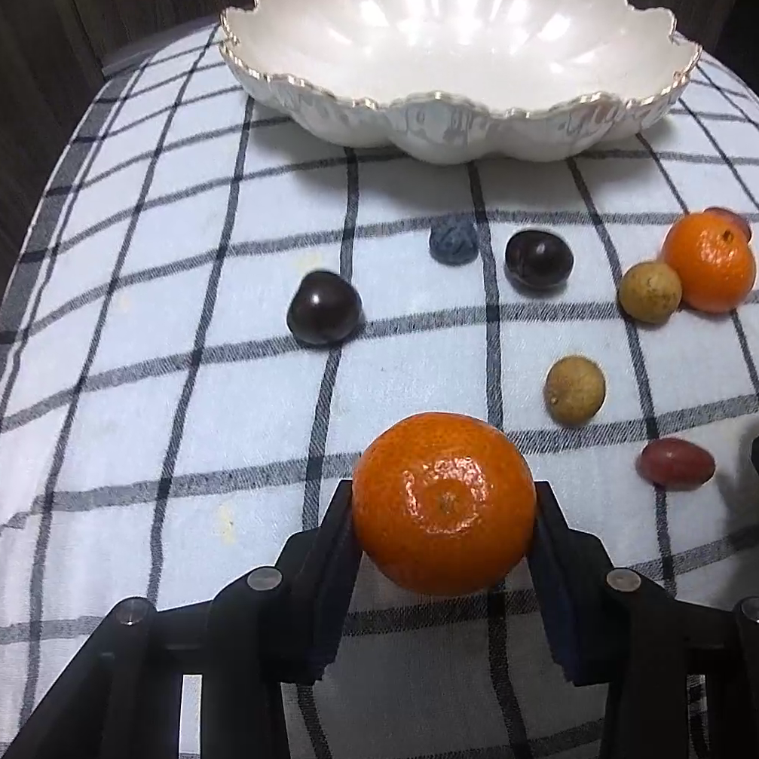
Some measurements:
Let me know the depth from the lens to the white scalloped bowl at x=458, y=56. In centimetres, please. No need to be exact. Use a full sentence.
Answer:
Along the camera's viewing axis, the white scalloped bowl at x=458, y=56 is 27 cm out.
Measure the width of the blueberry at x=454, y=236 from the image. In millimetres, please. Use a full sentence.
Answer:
A grasp on the blueberry at x=454, y=236 requires a jaw opening of about 21 mm.
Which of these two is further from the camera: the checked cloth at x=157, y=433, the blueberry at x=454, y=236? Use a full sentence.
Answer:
Between the checked cloth at x=157, y=433 and the blueberry at x=454, y=236, the object deeper in the scene is the blueberry.
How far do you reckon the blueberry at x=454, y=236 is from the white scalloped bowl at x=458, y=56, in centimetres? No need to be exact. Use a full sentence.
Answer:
The vector from the blueberry at x=454, y=236 to the white scalloped bowl at x=458, y=56 has a length of 18 cm.
